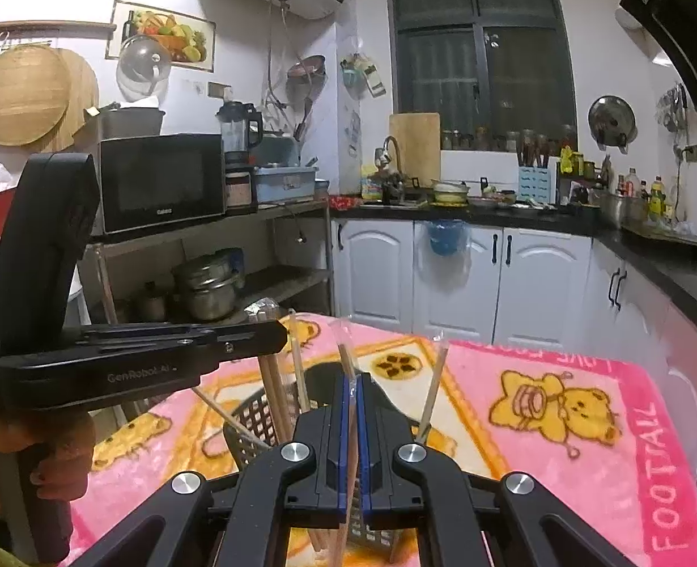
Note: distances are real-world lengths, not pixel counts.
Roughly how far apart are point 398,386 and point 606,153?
1863 mm

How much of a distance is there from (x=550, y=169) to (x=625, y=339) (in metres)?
1.25

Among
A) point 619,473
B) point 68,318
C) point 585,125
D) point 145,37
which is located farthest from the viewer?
point 585,125

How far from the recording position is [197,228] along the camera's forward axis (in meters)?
1.01

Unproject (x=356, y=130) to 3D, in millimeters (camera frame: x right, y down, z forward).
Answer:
(50, -971, 2064)

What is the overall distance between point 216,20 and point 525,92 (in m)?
1.76

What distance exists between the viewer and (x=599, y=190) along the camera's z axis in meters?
1.46

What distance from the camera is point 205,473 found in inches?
13.97

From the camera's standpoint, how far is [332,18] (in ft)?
5.46

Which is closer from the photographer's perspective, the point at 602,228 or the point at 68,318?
the point at 68,318

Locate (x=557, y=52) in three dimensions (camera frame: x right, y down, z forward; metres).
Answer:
(1.247, -1.412, 1.467)

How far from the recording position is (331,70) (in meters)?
1.78

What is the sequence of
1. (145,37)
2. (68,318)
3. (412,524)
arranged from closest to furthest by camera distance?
(412,524)
(68,318)
(145,37)

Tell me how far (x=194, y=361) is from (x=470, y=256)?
1494 millimetres

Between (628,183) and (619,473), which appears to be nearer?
(619,473)

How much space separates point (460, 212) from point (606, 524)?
4.488 feet

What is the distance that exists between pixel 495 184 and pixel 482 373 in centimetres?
157.1

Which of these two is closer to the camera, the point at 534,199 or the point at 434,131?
the point at 534,199

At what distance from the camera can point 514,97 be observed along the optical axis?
5.621 ft

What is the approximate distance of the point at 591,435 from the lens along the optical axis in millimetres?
359

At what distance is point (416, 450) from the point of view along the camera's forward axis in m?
0.08

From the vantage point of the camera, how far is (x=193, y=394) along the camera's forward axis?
520mm

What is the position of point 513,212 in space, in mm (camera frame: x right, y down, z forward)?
(741, -326, 1422)
